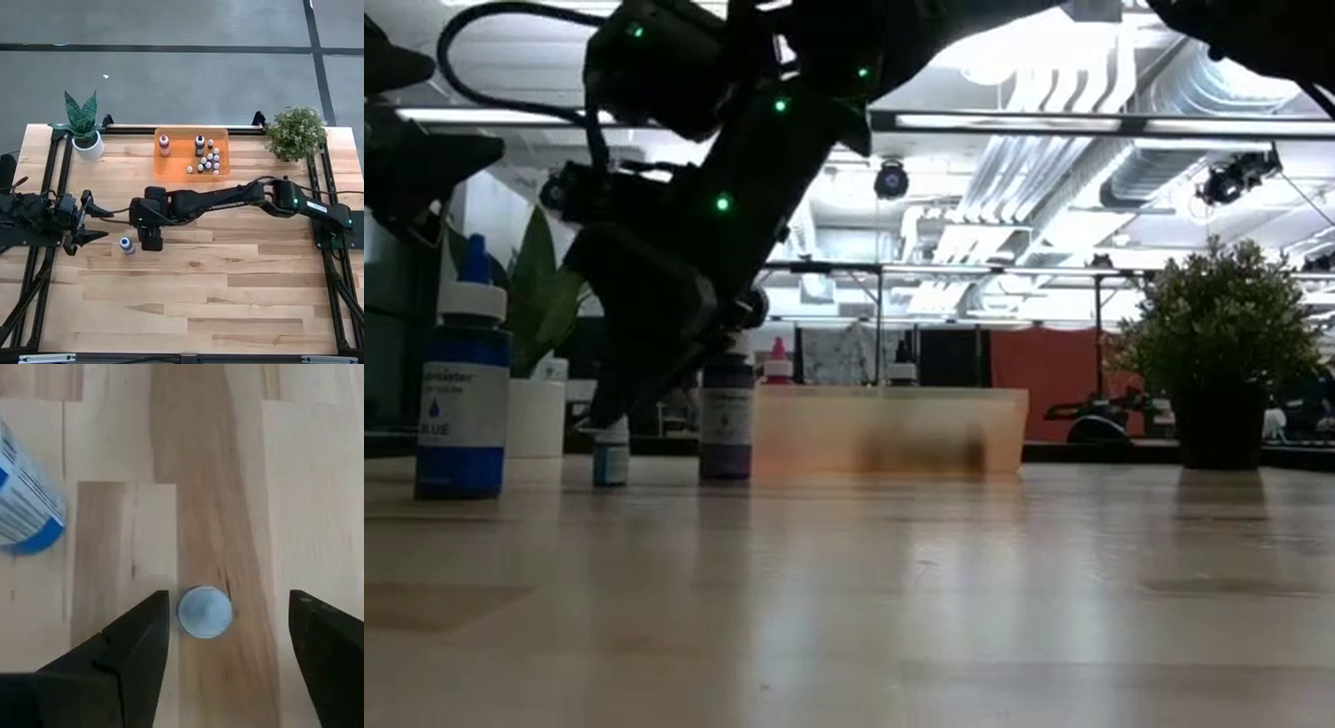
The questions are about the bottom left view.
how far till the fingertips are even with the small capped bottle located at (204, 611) ~0.022m.
